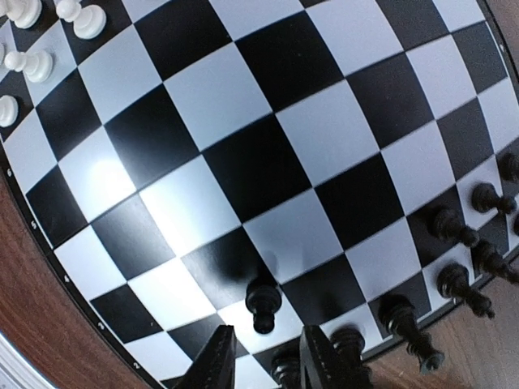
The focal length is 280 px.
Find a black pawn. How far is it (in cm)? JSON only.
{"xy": [261, 304], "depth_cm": 10.5}
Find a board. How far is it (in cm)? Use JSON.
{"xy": [244, 162], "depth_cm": 10.4}
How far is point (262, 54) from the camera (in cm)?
9.5
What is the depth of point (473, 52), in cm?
9.5
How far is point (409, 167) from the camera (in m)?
0.105
